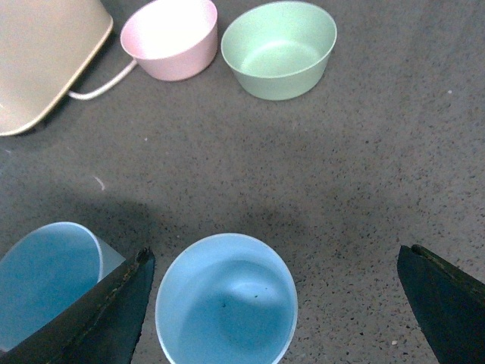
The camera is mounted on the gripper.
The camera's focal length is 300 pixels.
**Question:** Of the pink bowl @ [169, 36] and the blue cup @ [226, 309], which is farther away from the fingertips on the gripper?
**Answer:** pink bowl

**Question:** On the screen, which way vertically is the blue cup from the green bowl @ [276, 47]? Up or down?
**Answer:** down

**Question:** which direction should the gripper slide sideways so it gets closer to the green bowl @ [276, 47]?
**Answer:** right

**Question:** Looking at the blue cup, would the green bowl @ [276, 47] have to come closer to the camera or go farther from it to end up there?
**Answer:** closer

